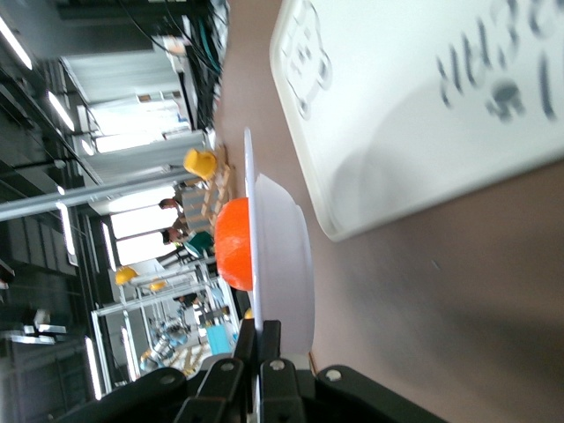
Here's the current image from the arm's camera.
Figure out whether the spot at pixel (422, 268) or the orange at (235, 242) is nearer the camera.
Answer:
the orange at (235, 242)
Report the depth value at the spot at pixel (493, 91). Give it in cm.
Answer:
18.5 cm
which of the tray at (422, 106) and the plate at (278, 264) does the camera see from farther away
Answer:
the tray
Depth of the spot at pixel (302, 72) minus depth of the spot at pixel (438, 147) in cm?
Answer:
16.7 cm
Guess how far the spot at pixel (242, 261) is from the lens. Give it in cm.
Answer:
20.5 cm
